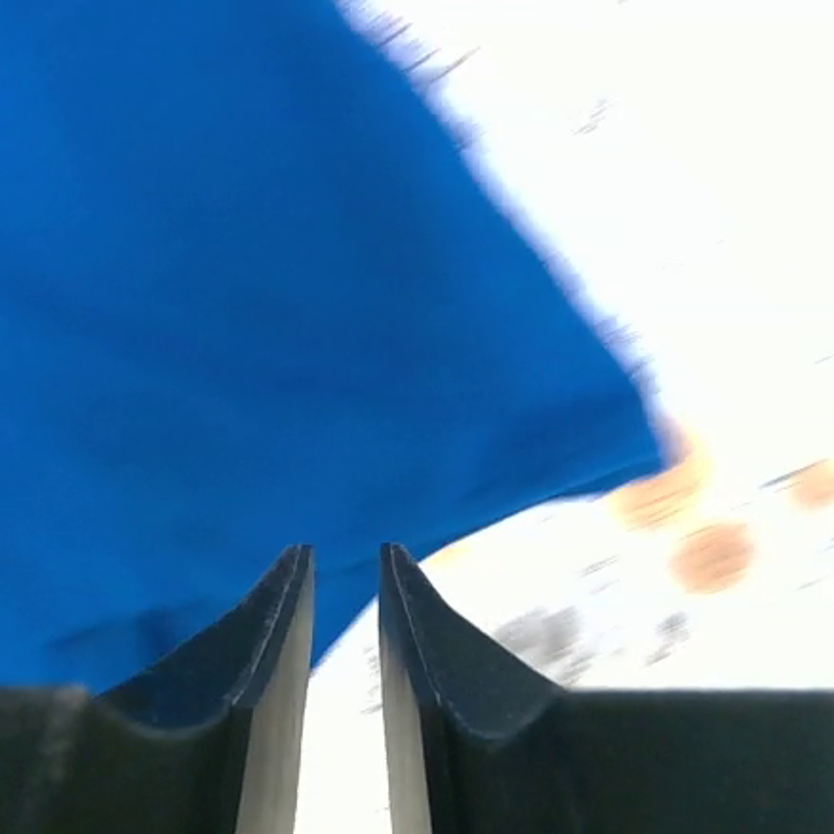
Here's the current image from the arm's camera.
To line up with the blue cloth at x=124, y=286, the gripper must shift left.
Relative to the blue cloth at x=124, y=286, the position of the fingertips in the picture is lower.
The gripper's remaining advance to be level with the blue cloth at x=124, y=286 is 6.3 cm.
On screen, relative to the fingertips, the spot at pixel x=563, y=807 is lower.
